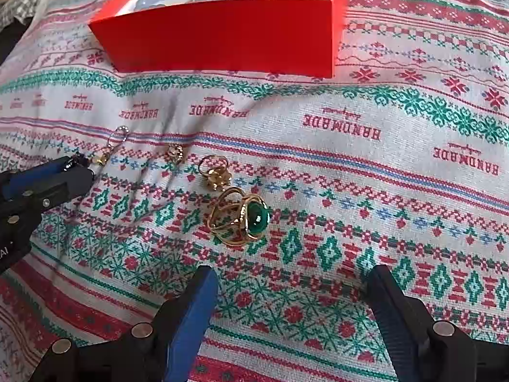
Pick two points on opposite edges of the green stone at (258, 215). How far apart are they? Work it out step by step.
Physical span ≈ 1.5 cm
Edges: (258, 202), (258, 234)
Span in pixels = 234 - 202 = 32 px
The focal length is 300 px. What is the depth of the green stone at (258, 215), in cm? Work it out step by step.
Depth = focal length × physical span / span in pixels = 300 × 1.5 / 32 = 14.1 cm
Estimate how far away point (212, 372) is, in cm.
10.6
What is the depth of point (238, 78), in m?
0.18
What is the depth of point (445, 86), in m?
0.15
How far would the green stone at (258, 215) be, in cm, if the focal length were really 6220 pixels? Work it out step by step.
Depth = focal length × physical span / span in pixels = 6220 × 1.5 / 32 = 291.6 cm
